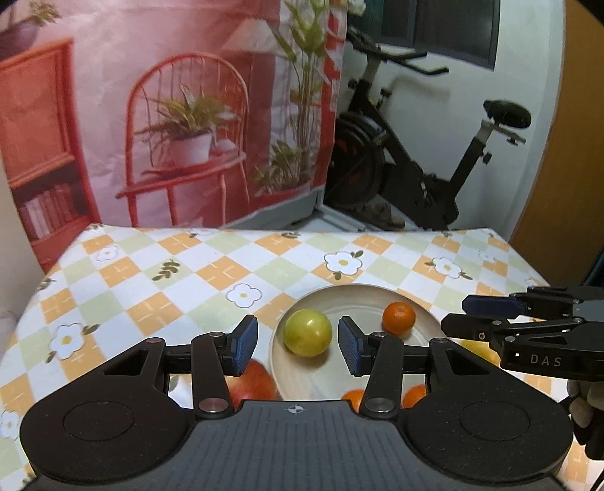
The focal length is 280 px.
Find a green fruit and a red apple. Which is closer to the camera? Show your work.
Green fruit: pixel (308, 332), depth ≈ 25.7 cm
Red apple: pixel (253, 383), depth ≈ 20.1 cm
Compare the depths: 20.1 < 25.7
Closer: red apple
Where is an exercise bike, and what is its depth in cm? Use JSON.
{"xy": [408, 162], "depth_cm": 105.3}
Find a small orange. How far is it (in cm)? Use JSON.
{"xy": [399, 318], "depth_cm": 29.5}
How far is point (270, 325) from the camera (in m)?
0.31
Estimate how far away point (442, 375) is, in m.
0.07
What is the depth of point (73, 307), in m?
0.29
